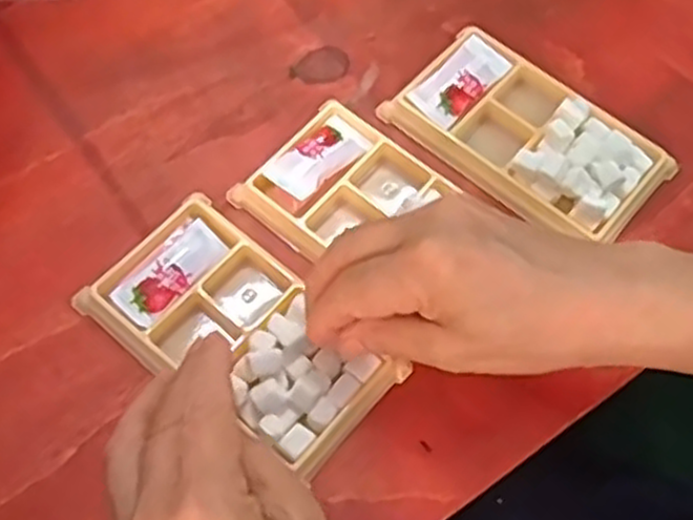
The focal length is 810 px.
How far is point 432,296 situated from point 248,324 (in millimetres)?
111

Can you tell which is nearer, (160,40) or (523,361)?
(523,361)

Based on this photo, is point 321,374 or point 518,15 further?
point 518,15

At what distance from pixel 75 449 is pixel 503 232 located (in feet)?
0.673

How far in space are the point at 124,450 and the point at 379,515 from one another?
0.361 ft

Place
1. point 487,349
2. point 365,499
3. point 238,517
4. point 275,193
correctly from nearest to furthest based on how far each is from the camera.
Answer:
point 238,517 → point 487,349 → point 365,499 → point 275,193

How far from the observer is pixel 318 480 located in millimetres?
348

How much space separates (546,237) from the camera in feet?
0.996

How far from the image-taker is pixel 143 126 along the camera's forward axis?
426 mm

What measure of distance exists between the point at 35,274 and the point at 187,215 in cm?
7.6

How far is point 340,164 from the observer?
0.408 metres

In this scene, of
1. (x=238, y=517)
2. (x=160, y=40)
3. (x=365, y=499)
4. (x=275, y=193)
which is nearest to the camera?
(x=238, y=517)

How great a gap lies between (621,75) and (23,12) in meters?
0.332

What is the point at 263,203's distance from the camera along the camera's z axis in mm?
400

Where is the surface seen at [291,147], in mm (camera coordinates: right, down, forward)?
(-28, -56, 411)

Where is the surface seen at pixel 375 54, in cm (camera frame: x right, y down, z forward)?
(1.6, -11.4, 45.2)

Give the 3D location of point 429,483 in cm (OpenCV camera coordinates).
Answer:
(3.6, 9.6, 34.8)

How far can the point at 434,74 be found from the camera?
1.413 feet

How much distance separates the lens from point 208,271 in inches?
15.03

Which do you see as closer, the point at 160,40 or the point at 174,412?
the point at 174,412

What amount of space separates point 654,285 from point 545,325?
0.142ft

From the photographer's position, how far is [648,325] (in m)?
0.295

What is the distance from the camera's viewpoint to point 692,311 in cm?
29.5
